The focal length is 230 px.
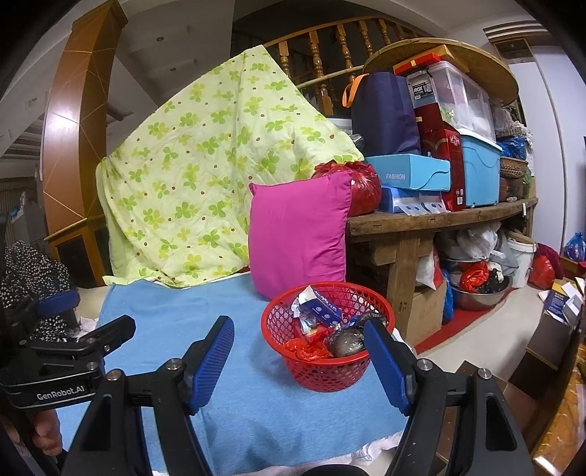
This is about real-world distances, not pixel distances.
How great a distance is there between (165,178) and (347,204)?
1.069m

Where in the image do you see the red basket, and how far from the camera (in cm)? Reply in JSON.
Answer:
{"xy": [325, 370], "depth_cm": 32.1}

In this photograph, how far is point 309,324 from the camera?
0.469m

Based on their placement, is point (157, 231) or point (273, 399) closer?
point (273, 399)

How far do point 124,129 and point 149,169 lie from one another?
10.720 feet

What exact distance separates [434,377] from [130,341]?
79.4 centimetres

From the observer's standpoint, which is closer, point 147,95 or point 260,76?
point 260,76

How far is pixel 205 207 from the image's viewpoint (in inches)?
45.07

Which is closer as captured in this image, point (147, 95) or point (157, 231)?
point (157, 231)

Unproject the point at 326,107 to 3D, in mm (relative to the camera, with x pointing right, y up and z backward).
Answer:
(204, 1024, -1265)

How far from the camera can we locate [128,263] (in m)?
1.059

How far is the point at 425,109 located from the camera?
1.993 feet

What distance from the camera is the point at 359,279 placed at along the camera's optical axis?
1.076m

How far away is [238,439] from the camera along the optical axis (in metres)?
0.278

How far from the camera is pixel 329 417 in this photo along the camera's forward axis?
1.058 feet

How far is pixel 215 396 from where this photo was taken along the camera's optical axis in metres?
0.370

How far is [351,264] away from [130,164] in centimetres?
140.4

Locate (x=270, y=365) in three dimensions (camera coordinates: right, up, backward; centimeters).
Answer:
(-5.7, -23.5, -45.3)
